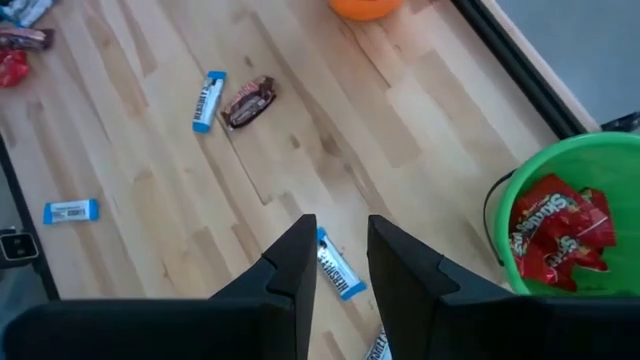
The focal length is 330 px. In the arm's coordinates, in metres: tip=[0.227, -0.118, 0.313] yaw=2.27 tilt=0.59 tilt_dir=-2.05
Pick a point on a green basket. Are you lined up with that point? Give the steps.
Green basket: at (594, 159)
Going straight down, the gripper lands at: (388, 236)
Gap right in the image ~ 0.191 m
Gap up in the image ~ 0.068 m
Image right, in the arm's axes = (cos(yaw), sin(yaw)) = (cos(2.27), sin(2.27)) = (-0.644, 0.765)
Image up, in the arm's axes = (-sin(yaw), cos(yaw)) = (-0.765, -0.644)
Move = gap right * image right + gap up * image up = 0.191 * (-0.644, 0.765) + 0.068 * (-0.765, -0.644) = (-0.175, 0.102) m
New position = tip + move = (0.227, -0.118) + (-0.175, 0.102) = (0.052, -0.016) m
Length of the move = sqrt((-0.175)**2 + 0.102**2) = 0.203 m
Lined up (within 0.02 m)? 0.203 >= 0.02, so no
